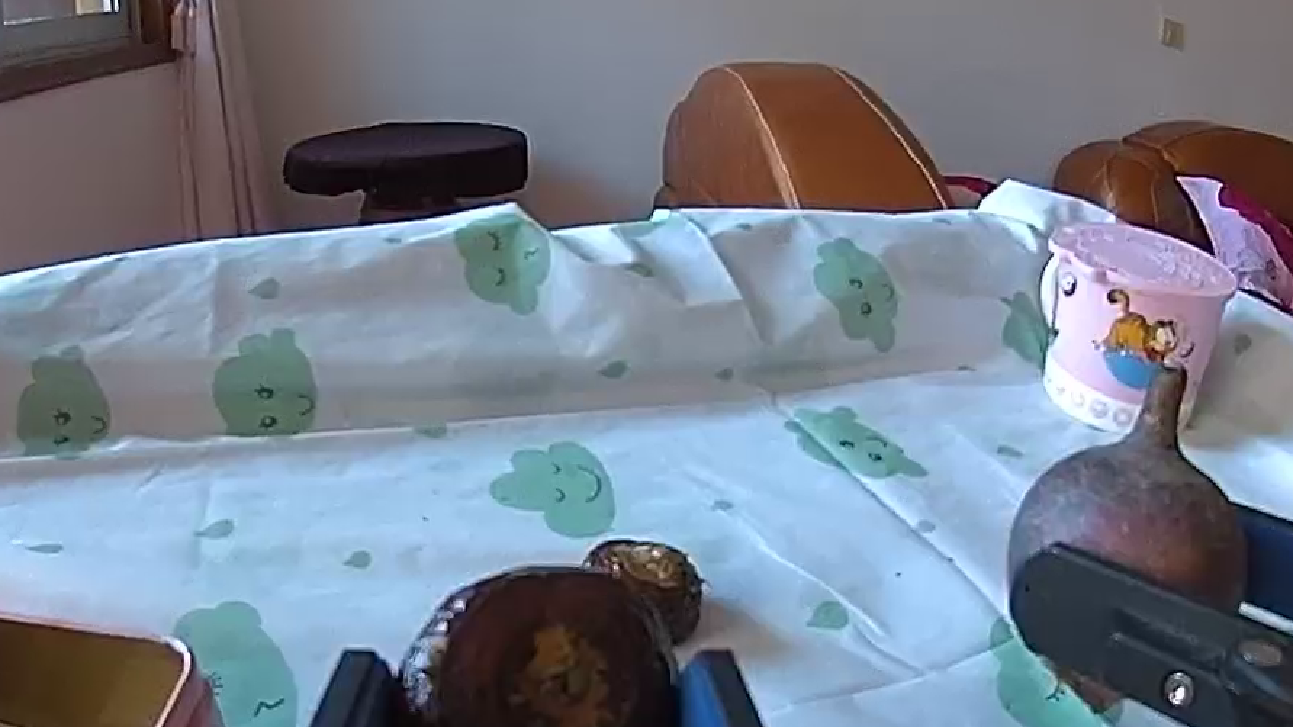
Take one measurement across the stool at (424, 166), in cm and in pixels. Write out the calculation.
Actual span ≈ 56.6 cm
Edge pixels: (287, 184), (528, 154)
Span in pixels = √((528 - 287)² + (184 - 154)²) = 243 px
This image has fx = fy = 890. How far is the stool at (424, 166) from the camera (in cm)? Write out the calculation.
Depth = focal length · actual span / span in pixels = 890 · 56.6 / 243 = 207.3 cm
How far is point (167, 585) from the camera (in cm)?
26.2
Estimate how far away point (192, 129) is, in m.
2.105
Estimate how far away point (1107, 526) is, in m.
0.123
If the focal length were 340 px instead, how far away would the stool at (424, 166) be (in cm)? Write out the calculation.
Depth = focal length · actual span / span in pixels = 340 · 56.6 / 243 = 79.2 cm
